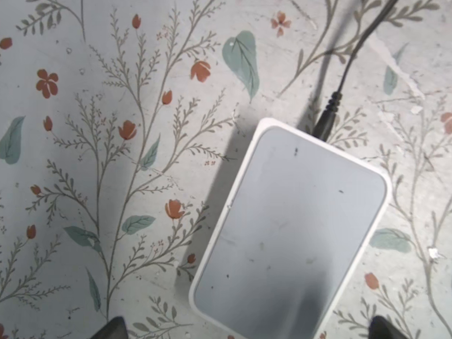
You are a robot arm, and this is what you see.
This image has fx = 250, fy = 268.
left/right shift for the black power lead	Right 4 centimeters
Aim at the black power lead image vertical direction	Up
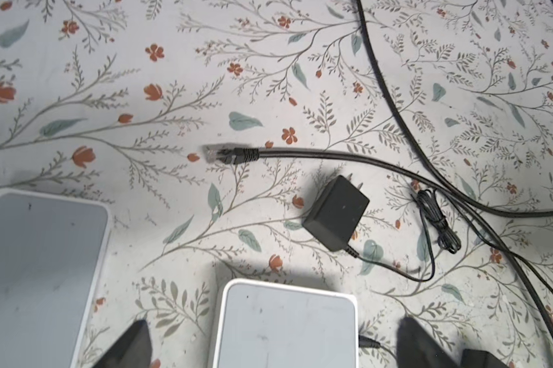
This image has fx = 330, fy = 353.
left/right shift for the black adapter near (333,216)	Right 5 centimeters
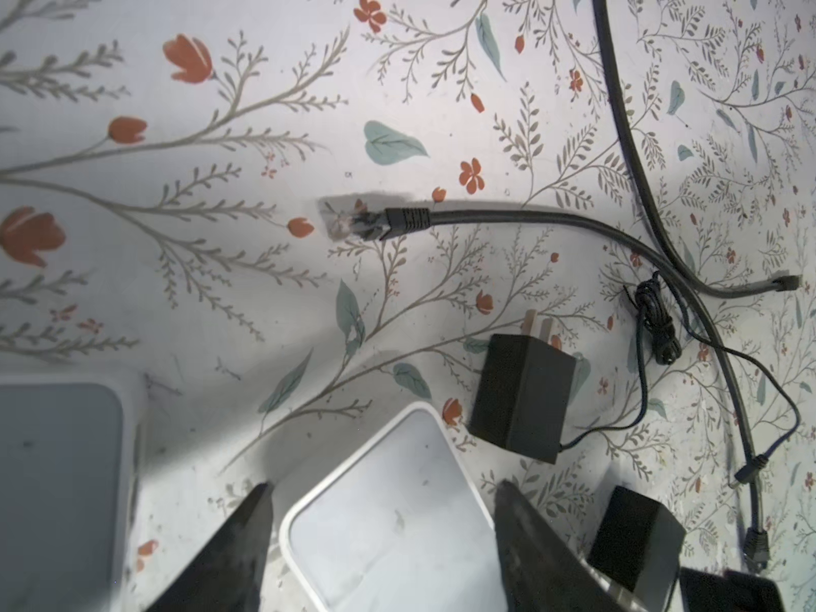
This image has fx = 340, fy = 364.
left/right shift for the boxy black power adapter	Right 7 centimeters
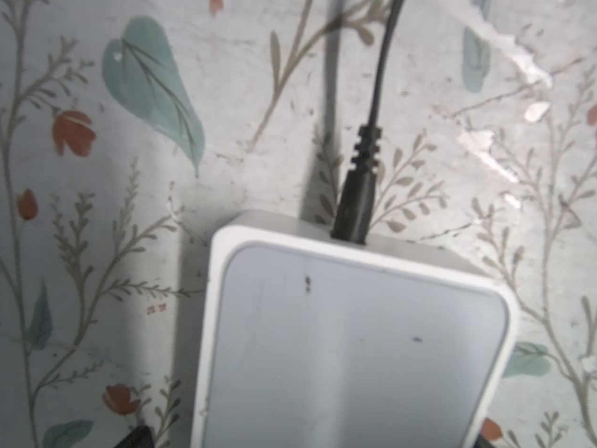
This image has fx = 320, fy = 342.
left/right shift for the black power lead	Right 1 centimeter
